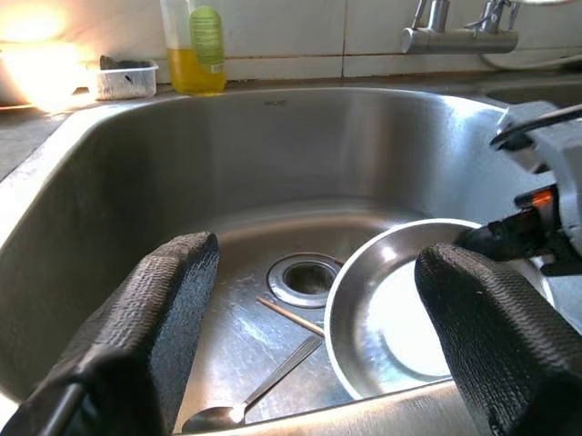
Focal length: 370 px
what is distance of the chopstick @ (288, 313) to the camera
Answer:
0.408 meters
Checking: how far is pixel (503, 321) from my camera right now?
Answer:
0.066 meters
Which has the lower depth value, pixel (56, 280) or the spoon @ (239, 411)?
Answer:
Pixel (56, 280)
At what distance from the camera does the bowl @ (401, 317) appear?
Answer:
0.343 meters
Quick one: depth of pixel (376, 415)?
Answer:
0.093 meters
